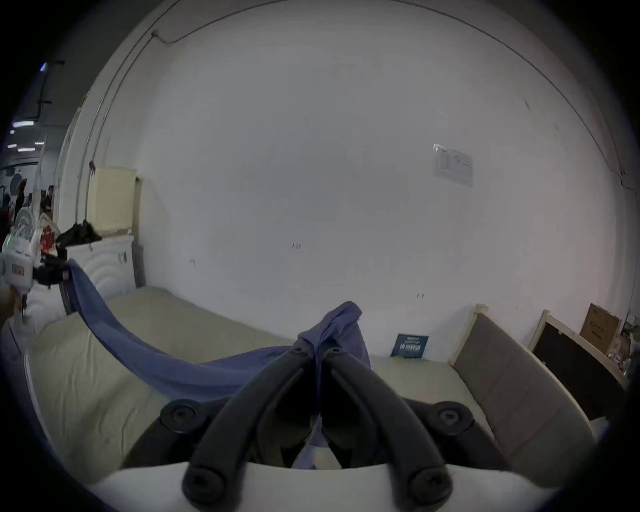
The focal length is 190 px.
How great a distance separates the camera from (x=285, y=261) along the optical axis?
33.86 inches

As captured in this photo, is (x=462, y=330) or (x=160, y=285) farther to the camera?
(x=160, y=285)

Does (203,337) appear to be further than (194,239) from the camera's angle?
No

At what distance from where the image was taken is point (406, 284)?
0.80 m

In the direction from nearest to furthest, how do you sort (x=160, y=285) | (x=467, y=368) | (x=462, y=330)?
(x=467, y=368) < (x=462, y=330) < (x=160, y=285)

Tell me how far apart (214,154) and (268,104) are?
1.273 ft

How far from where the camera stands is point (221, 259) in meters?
0.91

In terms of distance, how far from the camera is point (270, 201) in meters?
0.82

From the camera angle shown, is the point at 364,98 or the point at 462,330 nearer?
the point at 364,98

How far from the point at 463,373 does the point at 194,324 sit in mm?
1345

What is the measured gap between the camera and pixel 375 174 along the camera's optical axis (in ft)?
2.42

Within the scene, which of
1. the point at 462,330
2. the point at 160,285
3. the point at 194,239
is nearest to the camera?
the point at 462,330

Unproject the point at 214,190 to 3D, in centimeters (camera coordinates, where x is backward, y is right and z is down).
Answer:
(-85.6, -55.2, -34.8)

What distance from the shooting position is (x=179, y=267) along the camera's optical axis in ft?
3.21

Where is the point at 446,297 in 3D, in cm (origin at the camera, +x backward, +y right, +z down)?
(-77.4, 61.3, 20.1)

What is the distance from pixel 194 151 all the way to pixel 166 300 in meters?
0.93

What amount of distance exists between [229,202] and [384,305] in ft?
2.97

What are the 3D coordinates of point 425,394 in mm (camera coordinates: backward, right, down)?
(-546, 419, 552)

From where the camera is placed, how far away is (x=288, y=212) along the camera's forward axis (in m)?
0.82

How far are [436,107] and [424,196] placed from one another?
50.0 centimetres

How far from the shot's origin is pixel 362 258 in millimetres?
807

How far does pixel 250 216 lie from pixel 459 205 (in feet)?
3.23

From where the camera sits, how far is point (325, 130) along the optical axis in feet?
2.40
